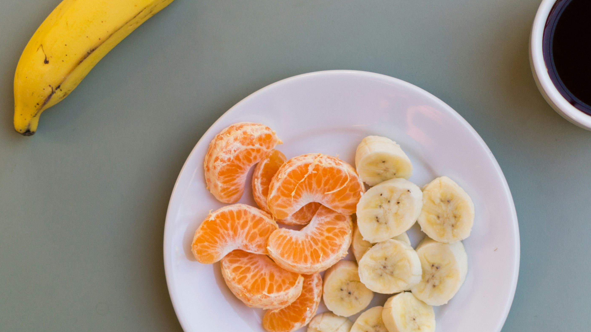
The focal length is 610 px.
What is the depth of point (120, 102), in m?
0.343
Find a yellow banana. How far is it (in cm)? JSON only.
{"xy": [95, 24], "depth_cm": 31.1}
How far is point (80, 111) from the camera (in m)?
0.344
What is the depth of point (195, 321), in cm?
31.9
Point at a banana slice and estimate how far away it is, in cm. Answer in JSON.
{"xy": [440, 271], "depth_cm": 31.4}
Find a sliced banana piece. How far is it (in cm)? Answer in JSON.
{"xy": [388, 210], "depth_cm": 30.7}
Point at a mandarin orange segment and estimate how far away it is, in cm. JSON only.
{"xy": [314, 185], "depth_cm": 30.1}
